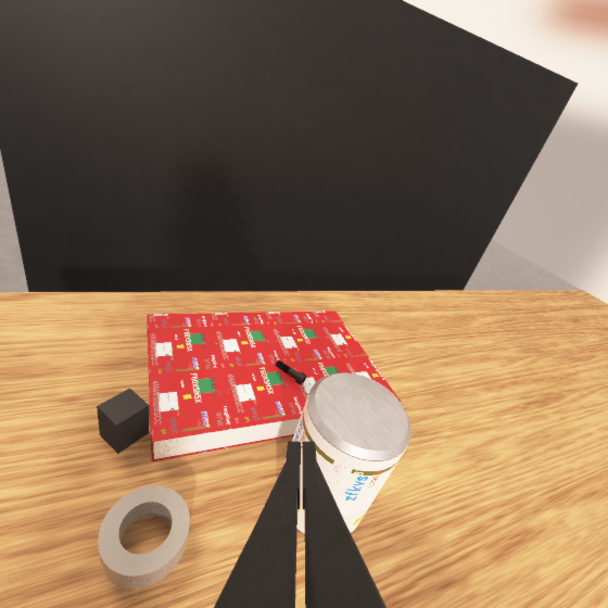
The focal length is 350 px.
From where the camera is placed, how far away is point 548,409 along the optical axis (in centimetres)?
47.3

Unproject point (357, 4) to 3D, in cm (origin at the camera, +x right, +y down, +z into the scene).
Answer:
(10.2, -57.0, 66.8)

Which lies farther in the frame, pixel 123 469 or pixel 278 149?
pixel 278 149

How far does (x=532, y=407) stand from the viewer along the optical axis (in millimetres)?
468

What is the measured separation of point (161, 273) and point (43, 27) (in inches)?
18.05

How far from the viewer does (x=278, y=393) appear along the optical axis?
1.128ft

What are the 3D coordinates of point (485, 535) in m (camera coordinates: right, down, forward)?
(0.157, 0.200, 0.302)

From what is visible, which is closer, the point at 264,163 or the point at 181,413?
the point at 181,413

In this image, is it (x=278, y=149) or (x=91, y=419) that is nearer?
(x=91, y=419)

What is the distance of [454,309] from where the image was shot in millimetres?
662

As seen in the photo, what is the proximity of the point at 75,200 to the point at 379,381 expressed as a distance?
0.662 m

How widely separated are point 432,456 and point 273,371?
7.30 inches

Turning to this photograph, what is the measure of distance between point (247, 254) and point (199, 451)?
2.091 feet

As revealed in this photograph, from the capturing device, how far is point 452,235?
3.701 ft

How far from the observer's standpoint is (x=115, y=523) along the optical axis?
0.747 ft

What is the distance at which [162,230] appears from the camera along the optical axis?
0.771 m

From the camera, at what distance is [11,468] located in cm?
25.7
